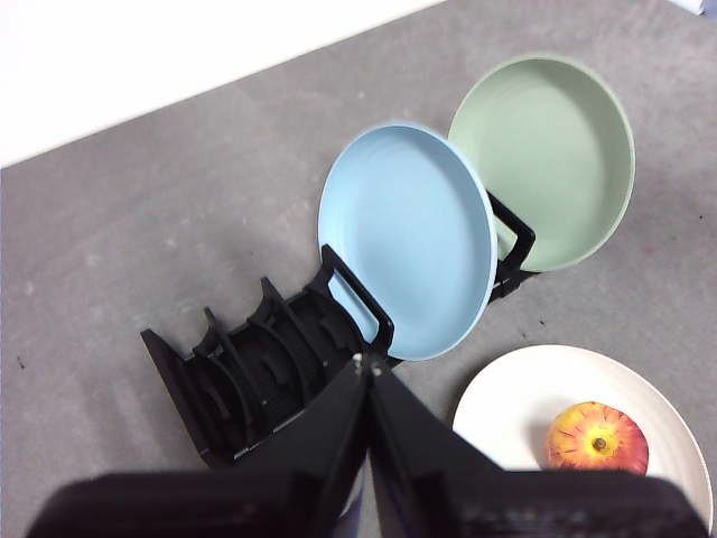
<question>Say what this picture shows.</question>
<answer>The picture shows a black dish rack with blue and green dishes, next to an apple on a white plate, seen from above a gripper.</answer>
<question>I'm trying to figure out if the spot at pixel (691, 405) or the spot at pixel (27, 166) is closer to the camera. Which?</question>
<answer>spot at pixel (691, 405)</answer>
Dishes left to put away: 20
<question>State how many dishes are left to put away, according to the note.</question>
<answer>20 dishes</answer>
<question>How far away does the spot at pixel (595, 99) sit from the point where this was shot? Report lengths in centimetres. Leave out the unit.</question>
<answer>44.7</answer>
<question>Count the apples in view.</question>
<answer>There is one apple.</answer>
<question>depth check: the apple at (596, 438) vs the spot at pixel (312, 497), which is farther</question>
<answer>apple at (596, 438)</answer>
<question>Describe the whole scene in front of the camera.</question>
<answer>A black rack stands on a grey surface, with a light blue dish and a light green dish at its upper right end. At the lower right, a red and yellow apple sits on a white plate. The dark gripper is visible at the bottom of the view.</answer>
